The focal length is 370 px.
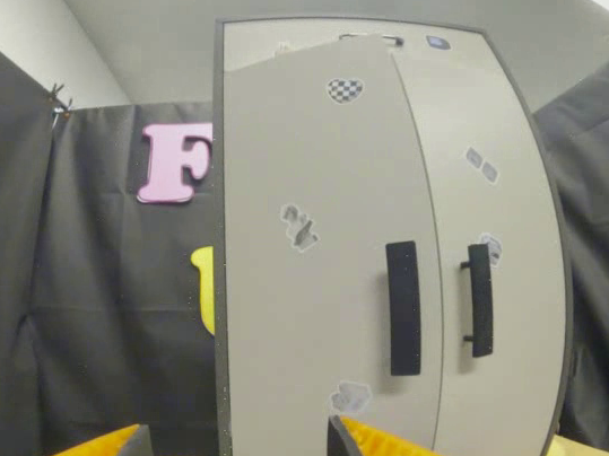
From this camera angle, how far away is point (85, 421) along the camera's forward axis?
0.81m

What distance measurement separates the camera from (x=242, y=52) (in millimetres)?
557

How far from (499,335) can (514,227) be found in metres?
0.17

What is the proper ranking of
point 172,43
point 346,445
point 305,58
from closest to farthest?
1. point 346,445
2. point 305,58
3. point 172,43

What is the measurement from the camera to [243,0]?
6.199 ft

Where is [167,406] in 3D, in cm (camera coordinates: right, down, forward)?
(-38.2, 60.5, 88.9)

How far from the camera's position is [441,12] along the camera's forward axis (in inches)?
78.64

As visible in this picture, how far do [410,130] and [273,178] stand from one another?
21.0cm

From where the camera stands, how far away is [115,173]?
1.08m

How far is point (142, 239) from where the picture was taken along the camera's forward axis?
103.1cm

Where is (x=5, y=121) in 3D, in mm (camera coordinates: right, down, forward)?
(-933, -419, 816)

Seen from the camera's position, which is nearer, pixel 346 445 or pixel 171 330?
pixel 346 445

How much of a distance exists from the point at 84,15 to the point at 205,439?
280.1 centimetres

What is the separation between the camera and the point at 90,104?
1928 mm

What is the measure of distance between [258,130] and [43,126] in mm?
1047

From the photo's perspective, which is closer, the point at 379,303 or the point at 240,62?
the point at 379,303

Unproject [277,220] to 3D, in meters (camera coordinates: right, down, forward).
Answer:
(-0.035, -0.011, 0.471)

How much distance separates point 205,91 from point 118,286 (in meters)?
2.43

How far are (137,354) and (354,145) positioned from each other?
0.90 m

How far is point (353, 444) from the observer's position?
4.64 inches

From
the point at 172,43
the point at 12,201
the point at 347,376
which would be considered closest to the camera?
the point at 347,376

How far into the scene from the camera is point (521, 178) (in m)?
0.49

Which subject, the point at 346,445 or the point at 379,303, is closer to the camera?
the point at 346,445
